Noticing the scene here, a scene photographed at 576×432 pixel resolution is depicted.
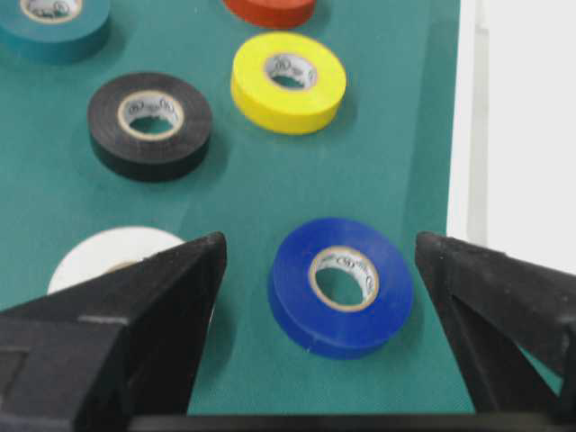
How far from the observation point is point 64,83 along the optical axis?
0.36 metres

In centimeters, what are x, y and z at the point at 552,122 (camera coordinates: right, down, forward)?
(19.6, -7.4, 42.7)

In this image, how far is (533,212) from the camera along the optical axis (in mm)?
376

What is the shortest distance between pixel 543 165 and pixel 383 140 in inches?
4.48

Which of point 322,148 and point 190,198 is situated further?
point 322,148

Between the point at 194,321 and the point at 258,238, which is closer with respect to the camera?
the point at 194,321

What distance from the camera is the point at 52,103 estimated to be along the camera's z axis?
34.8cm

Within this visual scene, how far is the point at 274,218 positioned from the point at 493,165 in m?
0.16

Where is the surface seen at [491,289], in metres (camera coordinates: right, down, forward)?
(0.039, 0.012, 0.110)

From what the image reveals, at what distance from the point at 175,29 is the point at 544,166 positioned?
0.888 ft

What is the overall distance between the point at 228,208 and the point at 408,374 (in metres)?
0.13

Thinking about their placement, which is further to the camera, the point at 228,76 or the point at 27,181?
the point at 228,76

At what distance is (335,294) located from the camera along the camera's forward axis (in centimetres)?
31.6

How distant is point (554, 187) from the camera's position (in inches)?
15.42

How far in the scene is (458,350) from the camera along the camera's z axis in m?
0.13

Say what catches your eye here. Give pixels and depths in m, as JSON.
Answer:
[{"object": "blue tape", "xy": [292, 288], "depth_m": 0.292}]

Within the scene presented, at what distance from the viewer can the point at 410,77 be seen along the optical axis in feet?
1.39

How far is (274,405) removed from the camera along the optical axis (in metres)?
0.28
